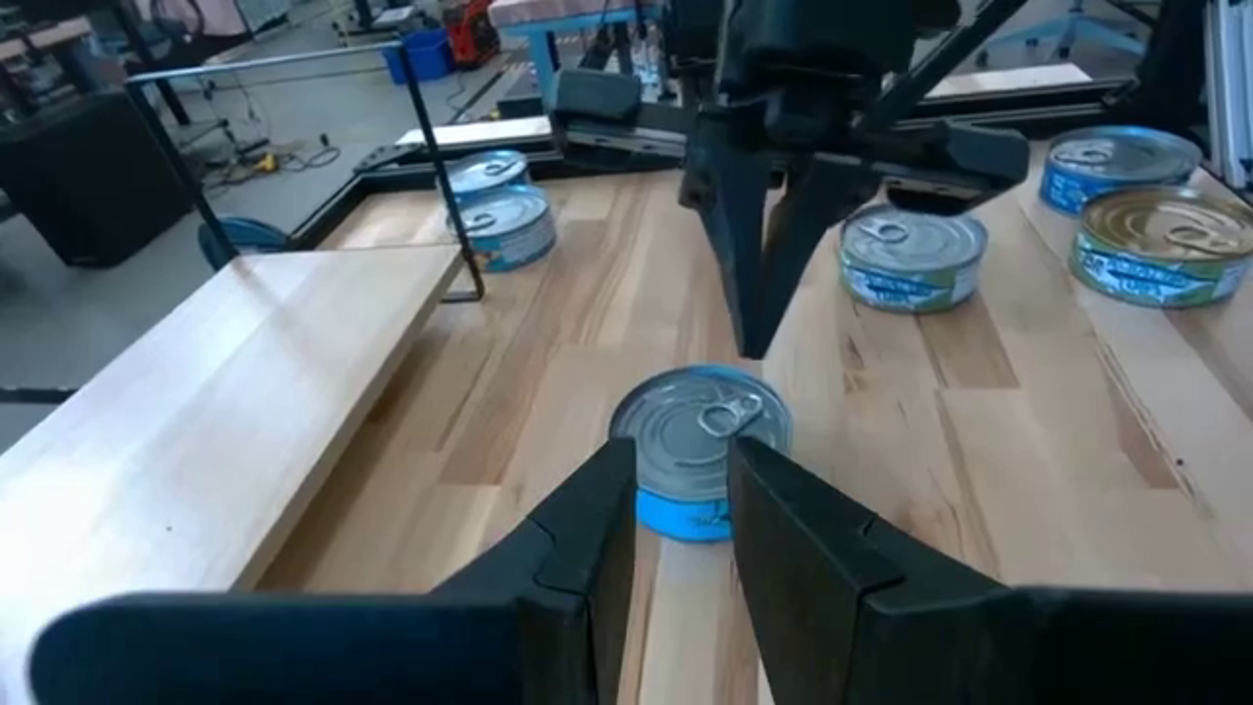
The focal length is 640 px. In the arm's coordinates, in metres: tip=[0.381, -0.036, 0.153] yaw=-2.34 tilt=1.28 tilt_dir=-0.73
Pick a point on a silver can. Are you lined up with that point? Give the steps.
Silver can: at (911, 253)
Going straight down, the gripper lands: below the picture
Gap right in the picture ≈ 0.142 m
Gap up in the picture ≈ 0.266 m
Picture right, in the arm's axes = (cos(yaw), sin(yaw)) = (cos(-2.34), sin(-2.34)) = (-0.696, -0.718)
Picture up, in the arm's axes = (-sin(yaw), cos(yaw)) = (0.718, -0.696)
Move = gap right × picture right + gap up × picture up = 0.142 × (-0.696, -0.718) + 0.266 × (0.718, -0.696) = (0.092, -0.287) m
Goal = tip + move = (0.381, -0.036) + (0.092, -0.287) = (0.473, -0.323) m
Distance to move = √(0.092² + (-0.287)²) = 0.301 m
Lined up (within 0.02 m)? 0.301 ≥ 0.02, so no
